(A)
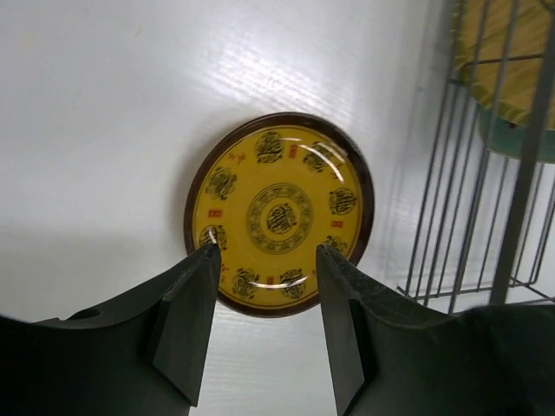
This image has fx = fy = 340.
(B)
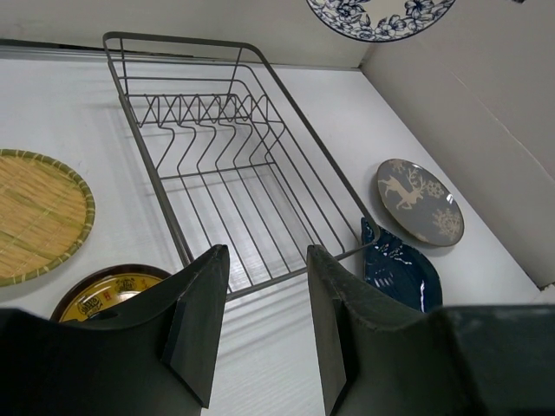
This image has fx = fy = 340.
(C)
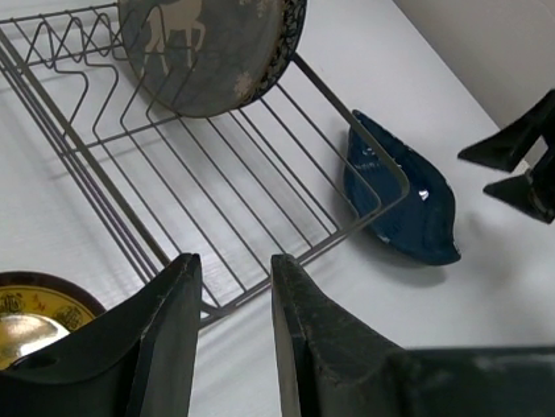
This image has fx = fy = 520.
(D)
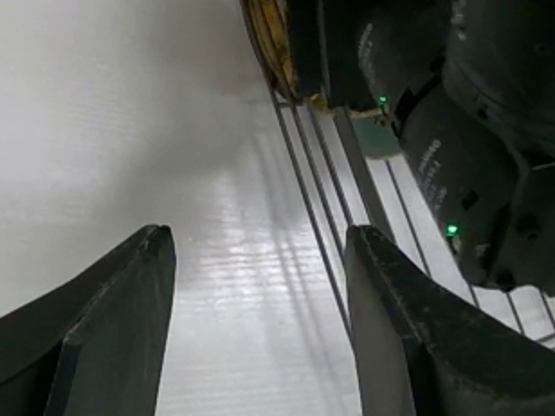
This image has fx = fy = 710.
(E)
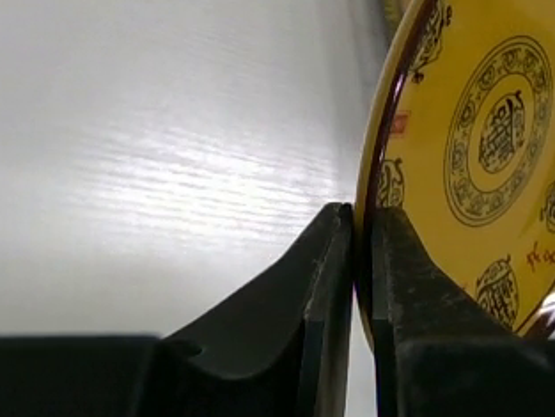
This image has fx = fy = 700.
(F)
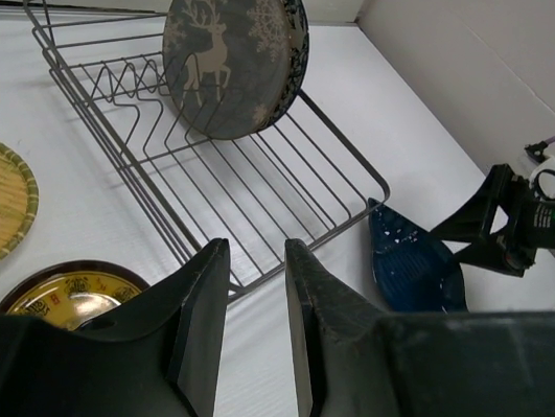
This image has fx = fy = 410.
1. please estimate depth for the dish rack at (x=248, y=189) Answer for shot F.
It's about 54.3 cm away.
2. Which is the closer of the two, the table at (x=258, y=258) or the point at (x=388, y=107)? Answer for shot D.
That would be the point at (x=388, y=107).
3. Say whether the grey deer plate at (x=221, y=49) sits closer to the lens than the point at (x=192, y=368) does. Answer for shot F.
No.
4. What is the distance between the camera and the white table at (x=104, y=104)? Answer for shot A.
That's 19.2 cm.
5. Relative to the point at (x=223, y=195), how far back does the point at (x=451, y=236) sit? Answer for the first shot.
Roughly 11.1 cm.
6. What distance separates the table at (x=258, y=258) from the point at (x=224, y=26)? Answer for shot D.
Roughly 16.3 cm.
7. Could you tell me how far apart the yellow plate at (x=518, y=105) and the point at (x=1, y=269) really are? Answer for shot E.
They're about 24.9 cm apart.
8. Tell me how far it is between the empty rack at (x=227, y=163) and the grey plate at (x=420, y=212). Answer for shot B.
approx 40.2 cm
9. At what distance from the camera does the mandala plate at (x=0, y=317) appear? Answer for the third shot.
Looks like 37.0 cm.
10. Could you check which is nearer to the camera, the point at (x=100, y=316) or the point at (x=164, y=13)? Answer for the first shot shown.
The point at (x=100, y=316) sits closer.
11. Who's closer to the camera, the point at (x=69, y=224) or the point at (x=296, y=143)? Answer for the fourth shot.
The point at (x=69, y=224), by the look of it.
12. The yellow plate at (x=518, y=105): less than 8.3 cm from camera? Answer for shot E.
No.
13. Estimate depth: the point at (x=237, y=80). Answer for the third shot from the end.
46.3 cm, roughly.
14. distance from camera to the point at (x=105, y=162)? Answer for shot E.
Somewhere near 36.4 cm.
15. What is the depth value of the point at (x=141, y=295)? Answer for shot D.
Roughly 11.7 cm.
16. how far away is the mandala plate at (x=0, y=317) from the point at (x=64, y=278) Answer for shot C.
About 5.5 cm.
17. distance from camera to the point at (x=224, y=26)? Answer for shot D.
About 47.4 cm.
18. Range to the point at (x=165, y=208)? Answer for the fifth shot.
Its depth is about 37.3 cm.
